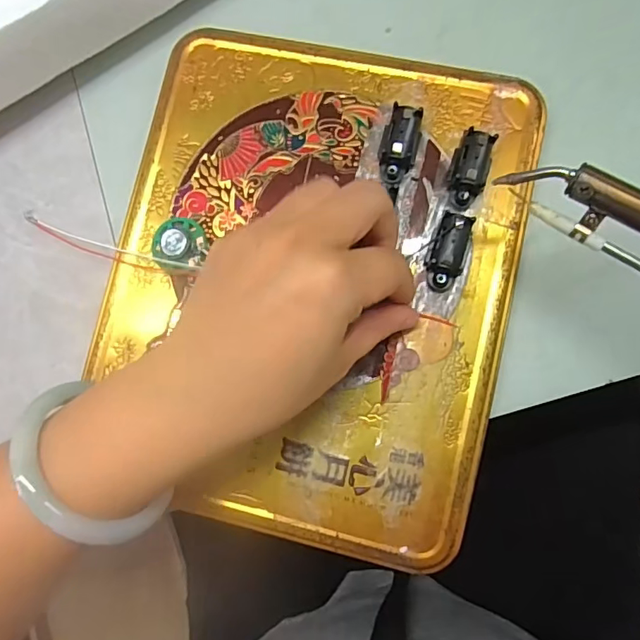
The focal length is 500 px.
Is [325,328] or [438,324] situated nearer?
[325,328]

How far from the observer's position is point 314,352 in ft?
0.568

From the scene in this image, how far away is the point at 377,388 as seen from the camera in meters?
0.235

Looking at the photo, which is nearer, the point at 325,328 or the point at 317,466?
the point at 325,328

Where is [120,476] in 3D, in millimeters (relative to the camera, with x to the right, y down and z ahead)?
(-71, 56, 180)

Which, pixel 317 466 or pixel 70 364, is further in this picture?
pixel 70 364

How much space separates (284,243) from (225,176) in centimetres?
9.5

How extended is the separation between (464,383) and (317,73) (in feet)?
0.560

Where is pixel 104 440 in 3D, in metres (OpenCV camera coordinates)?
(-0.079, 0.044, 0.185)

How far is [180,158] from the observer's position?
0.257 metres

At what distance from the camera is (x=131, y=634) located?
760 millimetres

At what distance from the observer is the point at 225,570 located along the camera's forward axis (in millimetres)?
470

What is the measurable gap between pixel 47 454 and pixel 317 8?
0.254 meters

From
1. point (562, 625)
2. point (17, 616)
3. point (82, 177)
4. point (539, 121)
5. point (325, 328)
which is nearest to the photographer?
point (325, 328)

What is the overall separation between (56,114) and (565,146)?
27.4 cm

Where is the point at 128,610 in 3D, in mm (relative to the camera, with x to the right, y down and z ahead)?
(-290, 440, 764)

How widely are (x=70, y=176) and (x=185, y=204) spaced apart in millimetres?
78

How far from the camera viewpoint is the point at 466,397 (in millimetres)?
232

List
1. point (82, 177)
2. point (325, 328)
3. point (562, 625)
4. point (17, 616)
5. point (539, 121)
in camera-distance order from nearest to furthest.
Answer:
point (325, 328), point (17, 616), point (539, 121), point (82, 177), point (562, 625)

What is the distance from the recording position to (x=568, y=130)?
0.254 m

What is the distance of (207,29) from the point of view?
27.1 cm

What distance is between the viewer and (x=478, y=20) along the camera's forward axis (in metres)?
0.264

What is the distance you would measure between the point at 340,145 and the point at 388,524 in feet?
0.595
